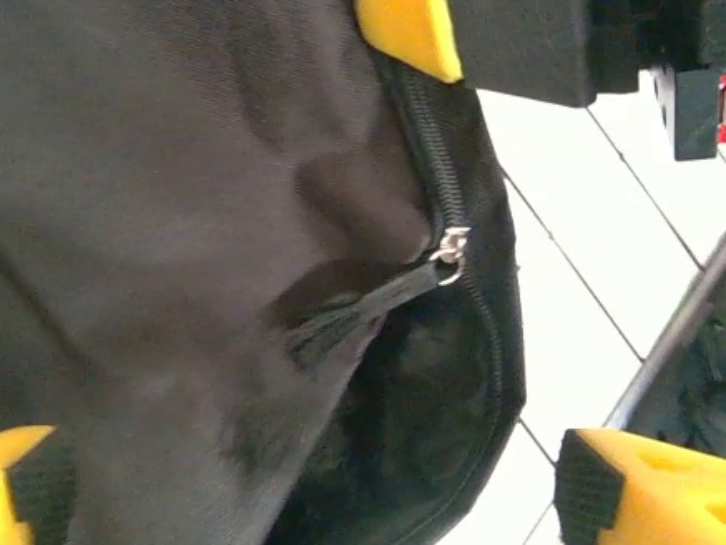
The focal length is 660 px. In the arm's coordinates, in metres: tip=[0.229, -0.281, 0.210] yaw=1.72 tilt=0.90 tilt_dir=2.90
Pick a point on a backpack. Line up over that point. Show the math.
Backpack: pixel (113, 190)
Where the gripper would land: (150, 456)
Error right in the picture ≈ -0.020 m
Error up in the picture ≈ 0.072 m
Picture right, in the arm's axes = (cos(yaw), sin(yaw)) = (cos(1.72), sin(1.72)) = (-0.149, 0.989)
Picture up, in the arm's axes = (-sin(yaw), cos(yaw)) = (-0.989, -0.149)
Move = error right · picture right + error up · picture up = -0.020 · (-0.149, 0.989) + 0.072 · (-0.989, -0.149) = (-0.068, -0.031) m
Target = tip + move = (0.229, -0.281) + (-0.068, -0.031) = (0.161, -0.312) m
Length of the move = √((-0.068)² + (-0.031)²) = 0.075 m
Lined up before moving (within 0.02 m)? 0.075 ≥ 0.02, so no
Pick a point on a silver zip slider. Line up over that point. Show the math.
Silver zip slider: pixel (449, 253)
Where the gripper would land: (150, 456)
Error right in the picture ≈ 0.077 m
Error up in the picture ≈ 0.058 m
Picture right, in the arm's axes = (cos(yaw), sin(yaw)) = (cos(1.72), sin(1.72)) = (-0.149, 0.989)
Picture up, in the arm's axes = (-sin(yaw), cos(yaw)) = (-0.989, -0.149)
Move = error right · picture right + error up · picture up = 0.077 · (-0.149, 0.989) + 0.058 · (-0.989, -0.149) = (-0.069, 0.068) m
Target = tip + move = (0.229, -0.281) + (-0.069, 0.068) = (0.160, -0.213) m
Length of the move = √((-0.069)² + 0.068²) = 0.097 m
Lined up before moving (within 0.02 m)? 0.097 ≥ 0.02, so no
